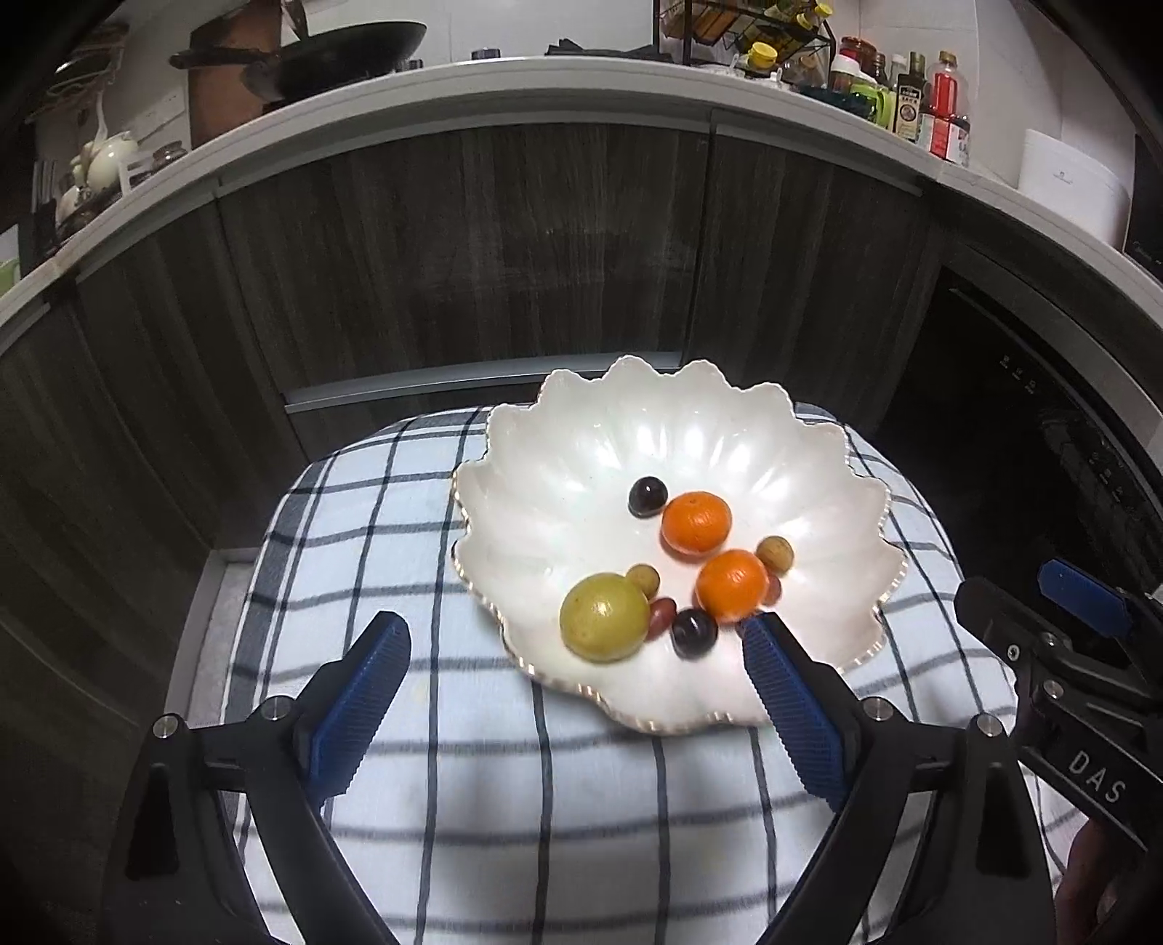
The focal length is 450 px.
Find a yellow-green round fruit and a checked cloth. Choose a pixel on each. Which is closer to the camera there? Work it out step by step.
Yellow-green round fruit: at (602, 617), depth ≈ 22.2 cm
Checked cloth: at (435, 799), depth ≈ 19.0 cm
Compare the depths: 19.0 < 22.2
Closer: checked cloth
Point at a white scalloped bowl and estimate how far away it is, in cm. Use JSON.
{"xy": [581, 451], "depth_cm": 34.3}
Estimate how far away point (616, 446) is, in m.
0.35
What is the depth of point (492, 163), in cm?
37.6
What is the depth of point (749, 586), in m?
0.24
